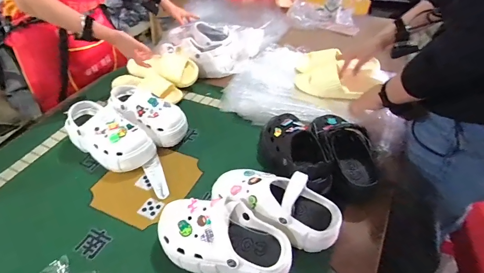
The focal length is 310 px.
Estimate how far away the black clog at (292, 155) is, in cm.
69.2
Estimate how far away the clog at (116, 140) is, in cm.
75.0
